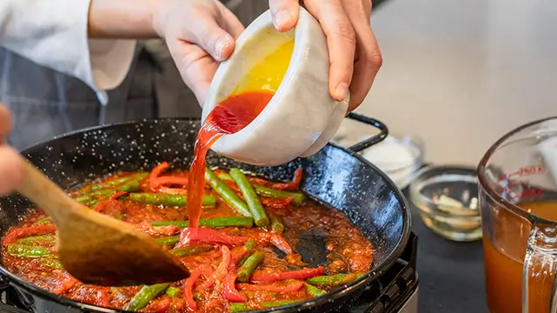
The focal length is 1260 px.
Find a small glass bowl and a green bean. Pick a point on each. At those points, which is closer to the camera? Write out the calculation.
Small glass bowl: at (448, 202), depth ~ 113.8 cm
Green bean: at (209, 222), depth ~ 100.7 cm
Depths: 100.7 < 113.8
Closer: green bean
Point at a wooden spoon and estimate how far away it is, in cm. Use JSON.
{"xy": [76, 222], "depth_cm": 79.9}
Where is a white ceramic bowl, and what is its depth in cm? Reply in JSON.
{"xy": [291, 100], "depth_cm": 87.1}
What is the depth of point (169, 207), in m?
1.043
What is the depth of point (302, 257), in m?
0.968
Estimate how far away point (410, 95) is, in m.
1.457
